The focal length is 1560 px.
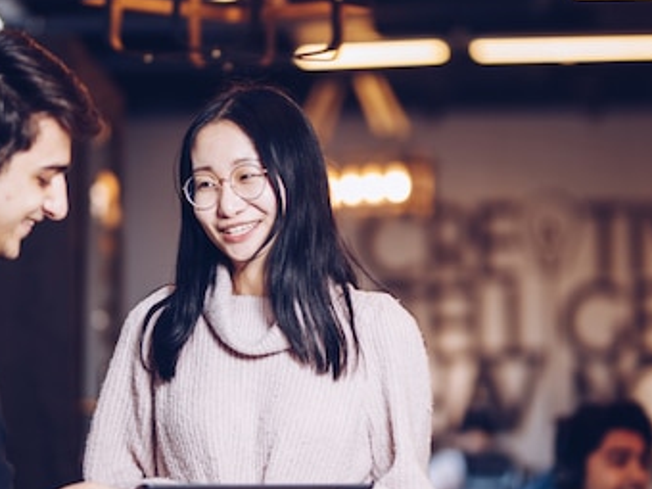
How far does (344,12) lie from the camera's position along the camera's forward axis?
4091 mm

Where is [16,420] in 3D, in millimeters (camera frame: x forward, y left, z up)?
(5356, 1069, -609)

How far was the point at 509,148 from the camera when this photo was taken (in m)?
10.4

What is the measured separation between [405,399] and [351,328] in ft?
0.47

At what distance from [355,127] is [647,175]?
1.95 meters

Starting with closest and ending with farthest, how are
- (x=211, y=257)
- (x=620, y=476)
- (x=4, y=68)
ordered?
(x=4, y=68)
(x=211, y=257)
(x=620, y=476)

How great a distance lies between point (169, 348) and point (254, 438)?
8.0 inches

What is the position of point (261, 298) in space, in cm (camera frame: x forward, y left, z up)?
(256, 11, -9)

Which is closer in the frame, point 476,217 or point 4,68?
point 4,68

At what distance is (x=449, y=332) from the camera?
1026cm

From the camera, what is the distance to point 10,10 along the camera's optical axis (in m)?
8.46

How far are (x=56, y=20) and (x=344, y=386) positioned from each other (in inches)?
255

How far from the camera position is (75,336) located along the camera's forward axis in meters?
5.42

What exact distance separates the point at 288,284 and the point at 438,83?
301 inches

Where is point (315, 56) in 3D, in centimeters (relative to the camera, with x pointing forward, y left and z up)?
(410, 3, 49)

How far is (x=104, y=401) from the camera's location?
2.54 m

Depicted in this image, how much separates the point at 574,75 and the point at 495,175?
892 millimetres

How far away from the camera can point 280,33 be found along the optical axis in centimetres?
906

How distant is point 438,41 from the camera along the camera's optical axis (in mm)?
7582

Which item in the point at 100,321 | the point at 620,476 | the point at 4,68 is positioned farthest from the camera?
the point at 100,321

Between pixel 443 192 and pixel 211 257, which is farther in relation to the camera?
pixel 443 192

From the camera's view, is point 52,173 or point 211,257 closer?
point 52,173

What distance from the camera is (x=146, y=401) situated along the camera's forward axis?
2.54m
